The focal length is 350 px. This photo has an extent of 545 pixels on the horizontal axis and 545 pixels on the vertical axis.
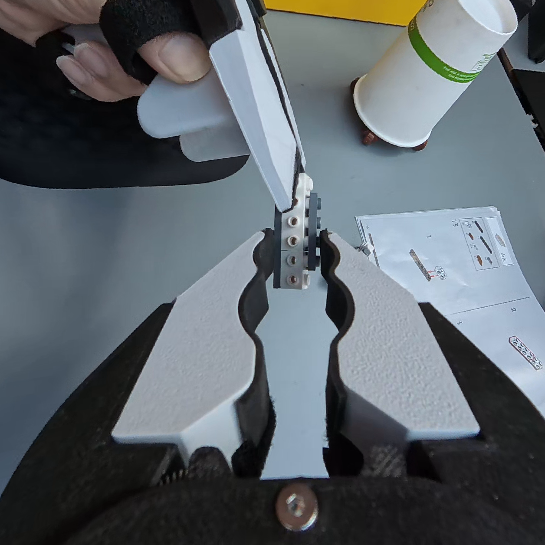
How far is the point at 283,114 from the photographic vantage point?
136mm

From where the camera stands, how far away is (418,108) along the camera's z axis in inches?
11.09

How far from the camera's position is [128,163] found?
24.0 centimetres

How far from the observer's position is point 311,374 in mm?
248

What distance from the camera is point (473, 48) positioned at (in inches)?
9.14

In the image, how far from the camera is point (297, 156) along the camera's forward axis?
14.7 centimetres

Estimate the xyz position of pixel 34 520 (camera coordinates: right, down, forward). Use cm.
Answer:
(-3.5, 3.7, 5.7)

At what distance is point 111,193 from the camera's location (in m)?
0.25

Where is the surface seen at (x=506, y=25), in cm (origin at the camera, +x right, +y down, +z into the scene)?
(17.3, -18.3, 23.7)

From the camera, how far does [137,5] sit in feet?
0.42

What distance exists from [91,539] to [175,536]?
0.01 meters

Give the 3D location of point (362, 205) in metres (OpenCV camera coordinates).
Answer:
(0.083, -0.061, 0.305)

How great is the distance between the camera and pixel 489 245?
335mm

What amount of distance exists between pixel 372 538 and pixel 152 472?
0.118 ft
